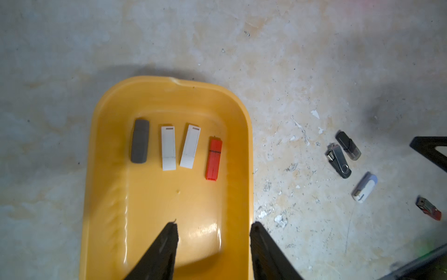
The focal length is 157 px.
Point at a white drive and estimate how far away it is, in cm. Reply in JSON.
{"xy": [168, 147], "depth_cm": 21.4}
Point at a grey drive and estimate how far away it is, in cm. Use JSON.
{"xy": [140, 141], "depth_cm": 20.6}
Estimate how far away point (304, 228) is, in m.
0.26
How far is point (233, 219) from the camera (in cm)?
20.8
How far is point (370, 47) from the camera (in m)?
0.32
